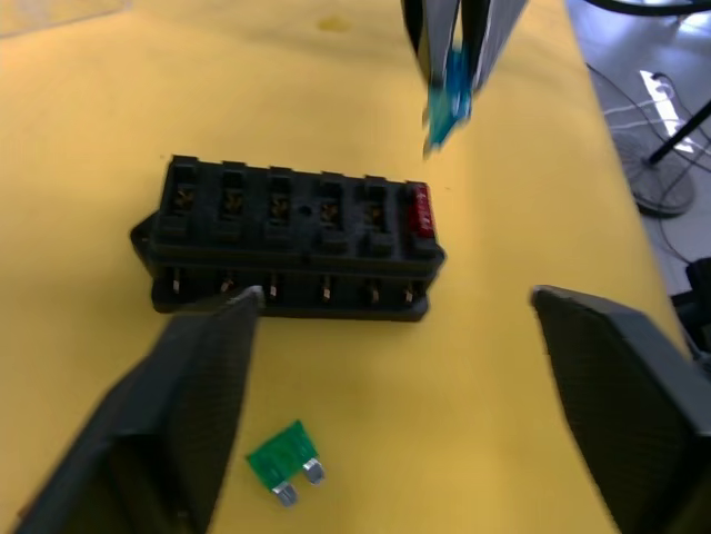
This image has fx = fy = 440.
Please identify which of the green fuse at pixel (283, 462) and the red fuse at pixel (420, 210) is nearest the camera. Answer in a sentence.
Between the green fuse at pixel (283, 462) and the red fuse at pixel (420, 210), the one more in the foreground is the green fuse.
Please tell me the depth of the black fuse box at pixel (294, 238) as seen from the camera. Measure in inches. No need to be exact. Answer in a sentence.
From where the picture was taken, the black fuse box at pixel (294, 238) is about 5 inches away.
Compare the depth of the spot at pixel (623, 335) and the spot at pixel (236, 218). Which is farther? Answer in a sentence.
Ranking the spot at pixel (623, 335) and the spot at pixel (236, 218) by depth, the farther comes out as the spot at pixel (236, 218).
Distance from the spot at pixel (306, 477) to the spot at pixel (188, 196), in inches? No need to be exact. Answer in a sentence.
The Euclidean distance from the spot at pixel (188, 196) to the spot at pixel (306, 477) measures 4 inches.
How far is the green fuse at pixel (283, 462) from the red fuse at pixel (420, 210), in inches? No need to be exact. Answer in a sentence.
Measured point to point, the green fuse at pixel (283, 462) and the red fuse at pixel (420, 210) are 4 inches apart.
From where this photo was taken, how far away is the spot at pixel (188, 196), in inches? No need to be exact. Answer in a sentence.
Seen from the camera, the spot at pixel (188, 196) lies at a depth of 6 inches.
